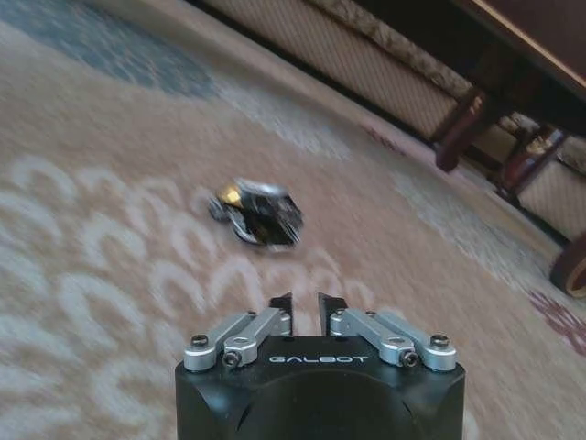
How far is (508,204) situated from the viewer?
160.7cm

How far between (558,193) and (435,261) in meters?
1.26

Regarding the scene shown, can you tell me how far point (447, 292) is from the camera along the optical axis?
452mm

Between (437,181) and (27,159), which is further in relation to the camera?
(437,181)

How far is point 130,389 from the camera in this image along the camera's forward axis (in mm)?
170

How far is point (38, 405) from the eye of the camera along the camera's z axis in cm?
14.7

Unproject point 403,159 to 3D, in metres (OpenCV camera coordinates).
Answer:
(0.357, -0.199, 1.111)

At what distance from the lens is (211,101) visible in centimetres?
58.9

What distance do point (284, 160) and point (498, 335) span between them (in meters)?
0.36

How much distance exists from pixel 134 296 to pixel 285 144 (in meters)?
0.44

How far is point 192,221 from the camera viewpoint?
302 millimetres

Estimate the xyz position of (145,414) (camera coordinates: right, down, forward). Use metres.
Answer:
(-0.066, 0.089, 0.164)

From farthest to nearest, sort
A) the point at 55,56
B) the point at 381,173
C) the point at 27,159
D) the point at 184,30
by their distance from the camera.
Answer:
the point at 184,30
the point at 381,173
the point at 55,56
the point at 27,159

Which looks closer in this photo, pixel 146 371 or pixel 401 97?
pixel 146 371

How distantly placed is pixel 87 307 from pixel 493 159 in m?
2.90

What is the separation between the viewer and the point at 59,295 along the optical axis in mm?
189

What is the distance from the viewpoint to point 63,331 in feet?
0.58

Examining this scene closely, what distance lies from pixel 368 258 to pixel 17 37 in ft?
1.58

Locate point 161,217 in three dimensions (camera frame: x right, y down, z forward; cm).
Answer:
(-10.1, -0.4, 28.5)

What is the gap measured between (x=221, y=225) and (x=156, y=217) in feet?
0.19

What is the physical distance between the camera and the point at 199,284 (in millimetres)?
247

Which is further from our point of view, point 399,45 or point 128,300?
point 399,45

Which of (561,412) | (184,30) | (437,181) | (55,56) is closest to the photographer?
(561,412)
